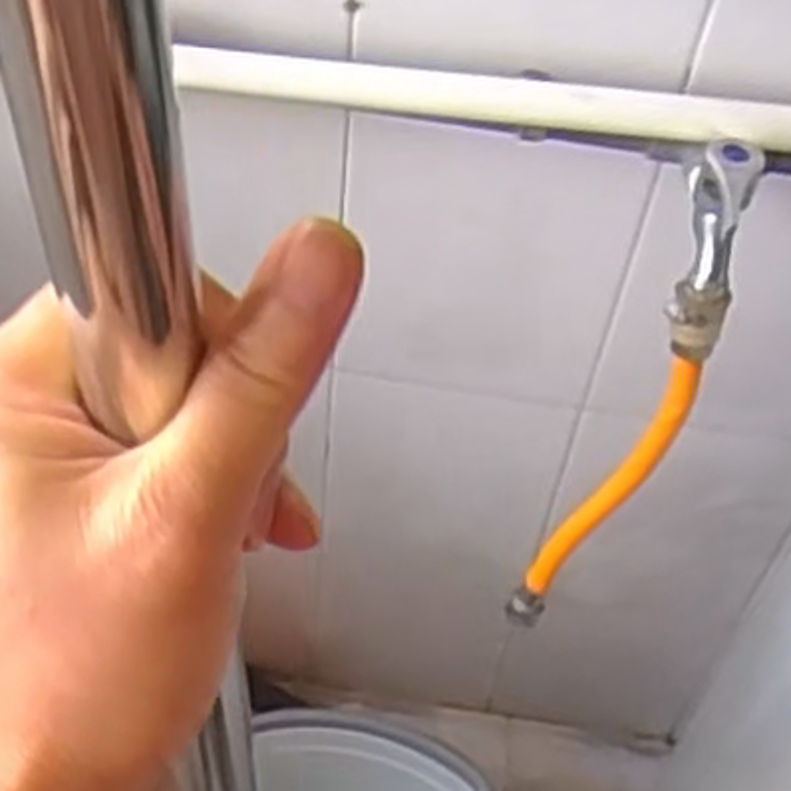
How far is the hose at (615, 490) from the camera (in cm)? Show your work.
Endpoints: (700, 361), (517, 623)
True size ≈ 20.2 cm
Size in pixels = √((700 - 517)² + (623 - 361)²) = 320 px
Focal length ≈ 1350 px
Distance from the camera = focal length · true size / size in pixels = 1350 · 20.2 / 320 = 85.2 cm
